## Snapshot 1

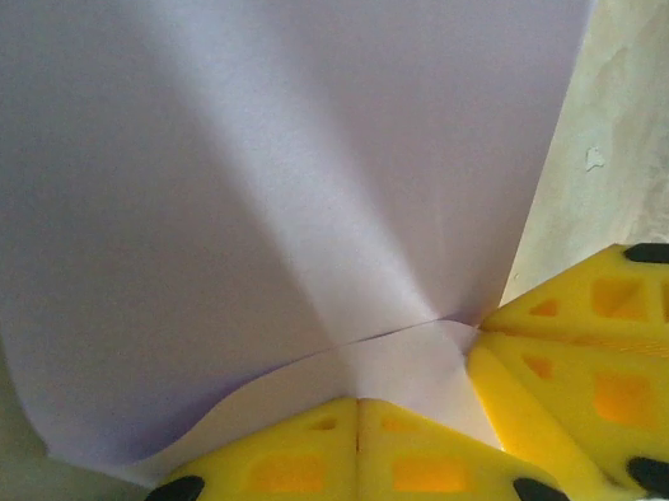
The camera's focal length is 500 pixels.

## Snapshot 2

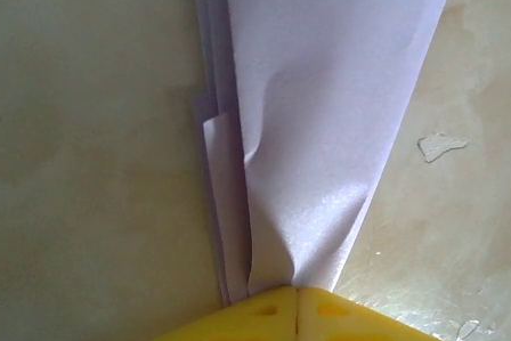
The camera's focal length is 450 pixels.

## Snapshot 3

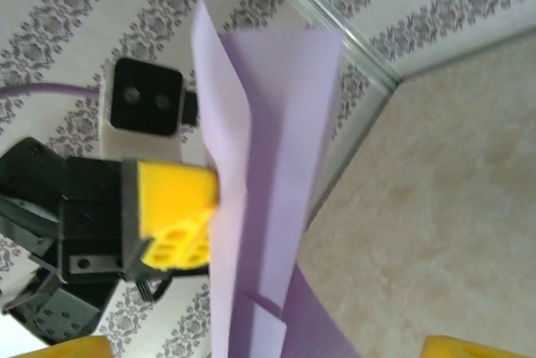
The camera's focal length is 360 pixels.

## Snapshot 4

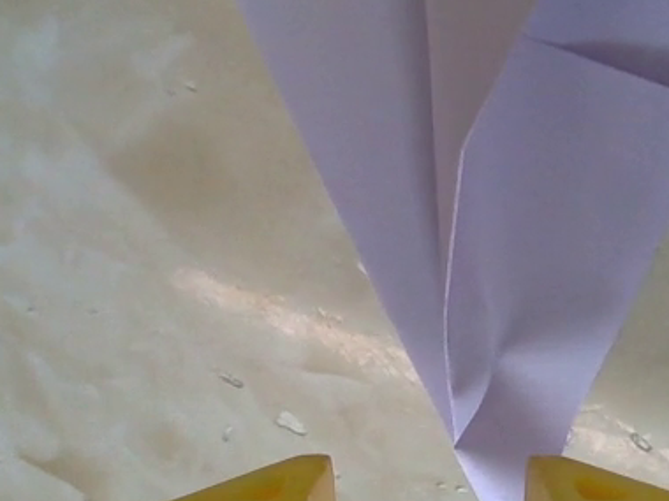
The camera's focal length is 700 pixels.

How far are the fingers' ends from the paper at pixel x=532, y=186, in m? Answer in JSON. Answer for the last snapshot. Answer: {"answer_m": 0.057}
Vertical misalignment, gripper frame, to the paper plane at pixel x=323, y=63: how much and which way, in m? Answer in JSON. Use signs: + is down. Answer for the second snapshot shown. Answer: {"down_m": -0.052}
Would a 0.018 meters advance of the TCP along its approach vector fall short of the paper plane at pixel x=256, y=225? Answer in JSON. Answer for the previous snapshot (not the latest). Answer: {"answer": true}
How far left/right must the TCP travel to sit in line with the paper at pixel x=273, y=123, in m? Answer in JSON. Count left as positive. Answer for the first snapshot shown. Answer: {"left_m": 0.010}
